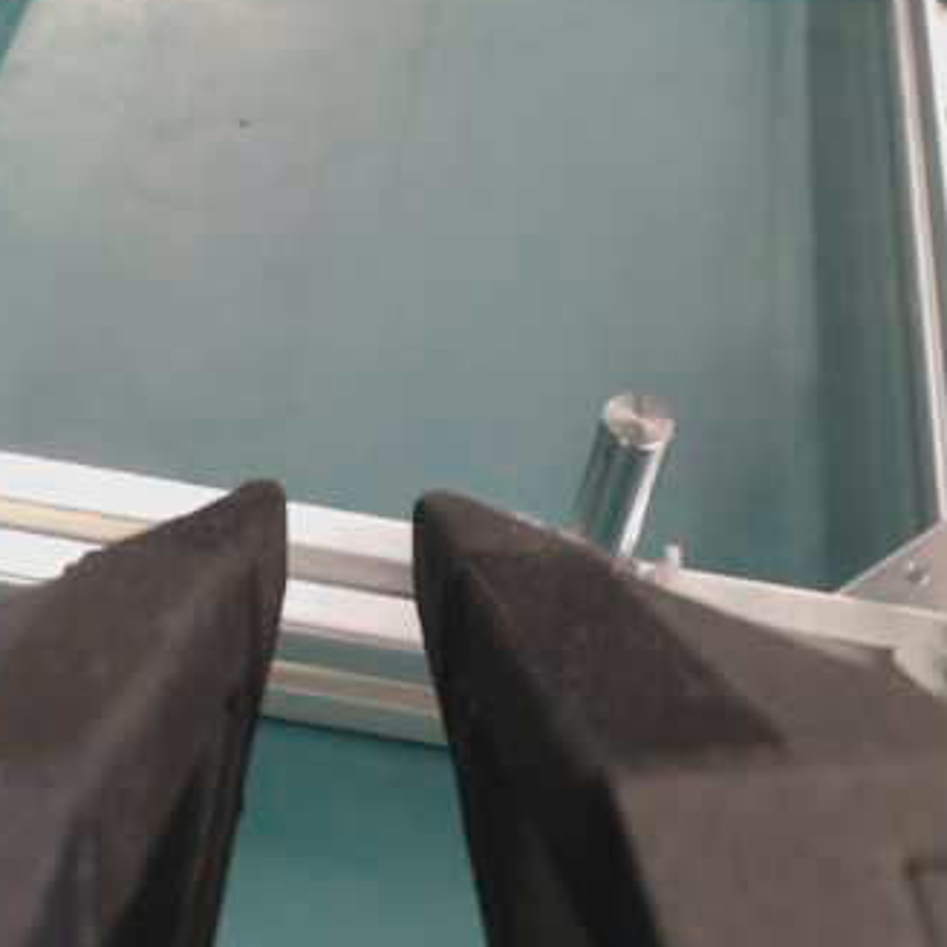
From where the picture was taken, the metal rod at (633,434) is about 32cm away.
